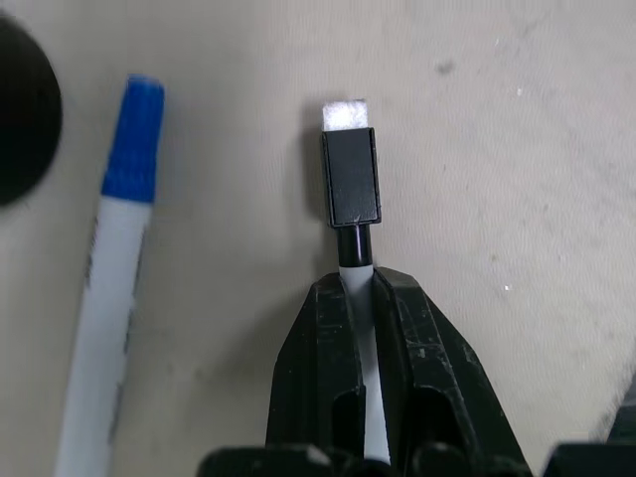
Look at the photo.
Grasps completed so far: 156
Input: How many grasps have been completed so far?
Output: 156 grasps
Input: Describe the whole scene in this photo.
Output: A black gripper holds a slim white item with a black block and a shiny silver tip at its end, above a pale, slightly marked surface. A white pen with a blue cap lies to the left, and part of a dark rounded object shows in the upper left corner.
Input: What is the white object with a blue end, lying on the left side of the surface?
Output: It looks like a marker pen with its cap on.
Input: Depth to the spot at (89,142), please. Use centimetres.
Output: About 10.7 cm.
